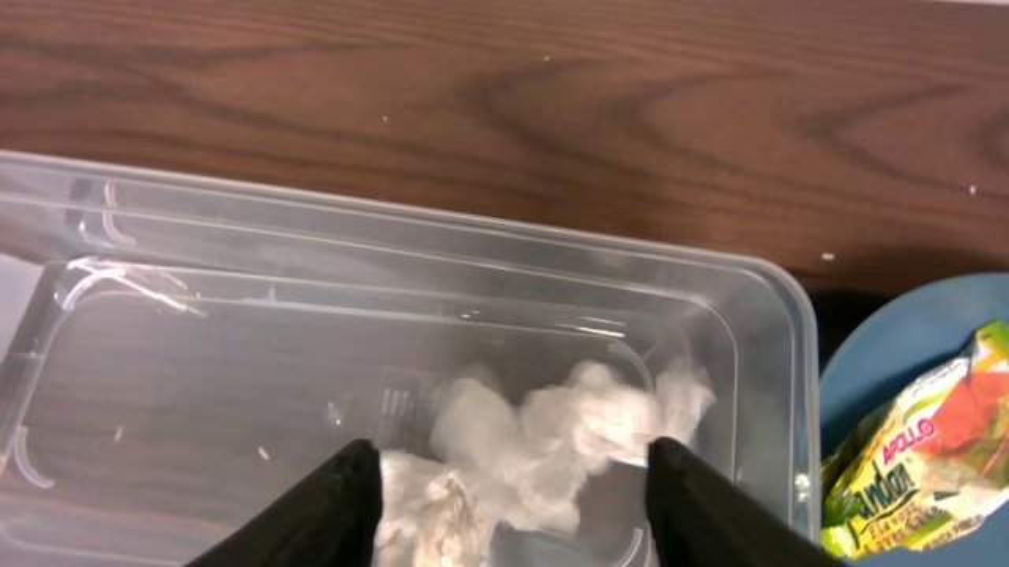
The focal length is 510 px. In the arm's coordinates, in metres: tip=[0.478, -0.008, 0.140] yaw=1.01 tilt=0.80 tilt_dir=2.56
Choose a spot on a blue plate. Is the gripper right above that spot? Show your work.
Blue plate: at (912, 336)
Going straight down, the gripper lands at: (498, 466)
Offset right in the picture ≈ 0.182 m
Offset up in the picture ≈ 0.056 m
Picture right, in the arm's axes = (cos(yaw), sin(yaw)) = (cos(1.01), sin(1.01)) = (0.532, 0.847)
Picture up, in the arm's axes = (-sin(yaw), cos(yaw)) = (-0.847, 0.532)
Move = offset right · picture right + offset up · picture up = 0.182 · (0.532, 0.847) + 0.056 · (-0.847, 0.532) = (0.049, 0.184) m
Target = tip + move = (0.478, -0.008) + (0.049, 0.184) = (0.527, 0.176) m
Length of the move = √(0.049² + 0.184²) = 0.190 m
Lined up (within 0.02 m)? 0.190 ≥ 0.02, so no
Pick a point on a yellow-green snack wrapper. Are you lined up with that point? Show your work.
Yellow-green snack wrapper: at (916, 471)
Going straight down, the gripper lands at: (498, 466)
Offset right in the picture ≈ 0.178 m
Offset up in the picture ≈ -0.002 m
Picture right, in the arm's axes = (cos(yaw), sin(yaw)) = (cos(1.01), sin(1.01)) = (0.532, 0.847)
Picture up, in the arm's axes = (-sin(yaw), cos(yaw)) = (-0.847, 0.532)
Move = offset right · picture right + offset up · picture up = 0.178 · (0.532, 0.847) + (-0.002) · (-0.847, 0.532) = (0.096, 0.150) m
Target = tip + move = (0.478, -0.008) + (0.096, 0.150) = (0.574, 0.142) m
Length of the move = √(0.096² + 0.150²) = 0.178 m
Lined up (within 0.02 m)? 0.178 ≥ 0.02, so no
